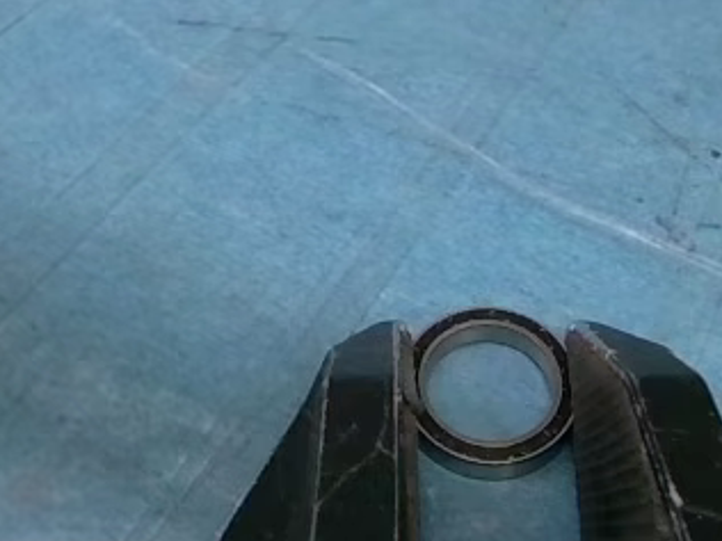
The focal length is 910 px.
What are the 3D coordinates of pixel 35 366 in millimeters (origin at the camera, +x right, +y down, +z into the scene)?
(-38, 11, 106)

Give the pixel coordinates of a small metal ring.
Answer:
(485, 455)

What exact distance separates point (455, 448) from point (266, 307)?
0.030 metres

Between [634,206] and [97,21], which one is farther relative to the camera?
[97,21]

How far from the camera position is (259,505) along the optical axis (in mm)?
73

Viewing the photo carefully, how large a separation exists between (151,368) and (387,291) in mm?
30

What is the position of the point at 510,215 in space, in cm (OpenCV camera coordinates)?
(2.0, -0.7, 12.3)

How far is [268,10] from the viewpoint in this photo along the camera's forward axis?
6.01 inches

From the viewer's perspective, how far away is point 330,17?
151 millimetres

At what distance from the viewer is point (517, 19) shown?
151mm

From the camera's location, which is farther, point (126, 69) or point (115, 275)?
point (126, 69)

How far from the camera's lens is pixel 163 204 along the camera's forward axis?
12.3 cm

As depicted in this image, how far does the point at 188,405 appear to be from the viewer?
0.339 feet

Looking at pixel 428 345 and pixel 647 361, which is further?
pixel 428 345

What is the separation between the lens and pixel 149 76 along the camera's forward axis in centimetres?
14.1

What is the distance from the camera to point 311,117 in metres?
0.135

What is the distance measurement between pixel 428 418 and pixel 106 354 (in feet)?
0.127
